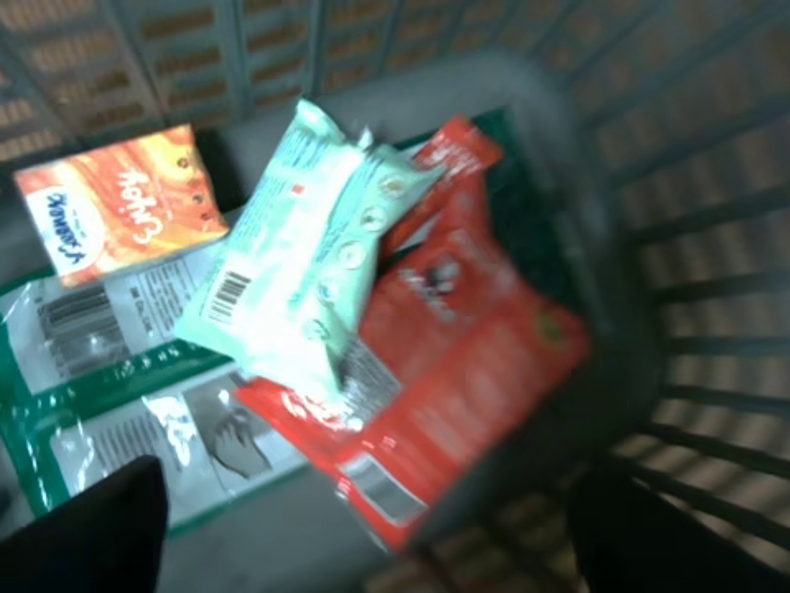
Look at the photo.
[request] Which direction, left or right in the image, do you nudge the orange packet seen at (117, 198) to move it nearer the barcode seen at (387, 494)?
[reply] Right
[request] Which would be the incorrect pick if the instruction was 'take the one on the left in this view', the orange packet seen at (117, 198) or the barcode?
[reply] The barcode
